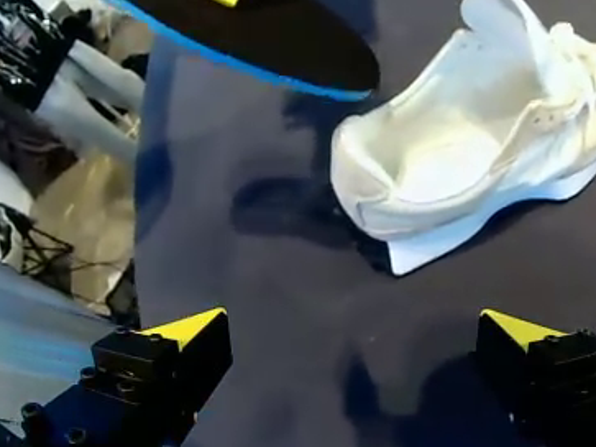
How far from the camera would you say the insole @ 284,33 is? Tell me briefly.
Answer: Around 15.2 cm.
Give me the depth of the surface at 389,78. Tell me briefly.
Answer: I'd estimate 33.2 cm.
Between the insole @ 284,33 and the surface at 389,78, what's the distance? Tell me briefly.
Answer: It comes to 21.6 cm.
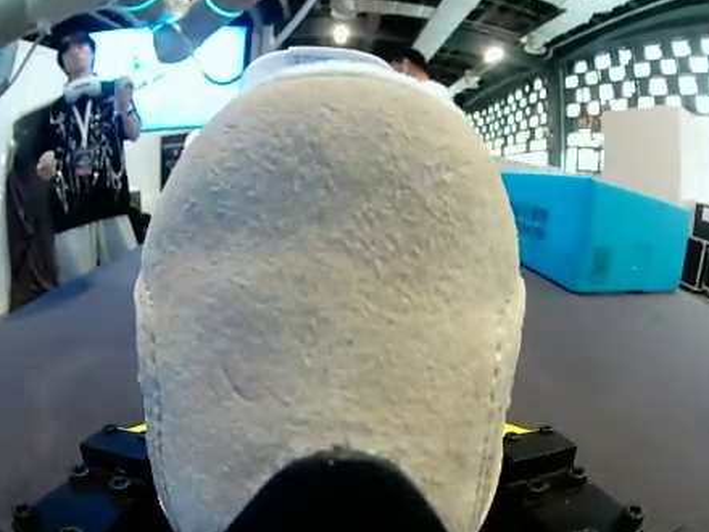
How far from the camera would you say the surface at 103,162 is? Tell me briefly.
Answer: Around 113.7 cm.
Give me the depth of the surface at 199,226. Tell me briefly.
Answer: I'd estimate 4.9 cm.
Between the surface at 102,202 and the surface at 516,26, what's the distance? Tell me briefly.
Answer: It comes to 560.6 cm.
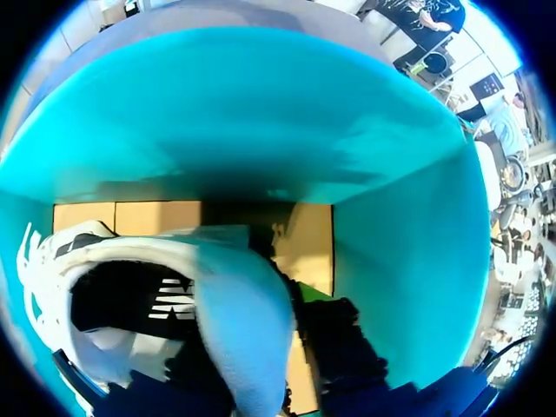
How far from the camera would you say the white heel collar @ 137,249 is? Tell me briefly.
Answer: Around 6.2 cm.
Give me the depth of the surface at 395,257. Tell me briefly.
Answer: I'd estimate 8.7 cm.
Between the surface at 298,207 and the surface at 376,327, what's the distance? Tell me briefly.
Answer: It comes to 11.8 cm.
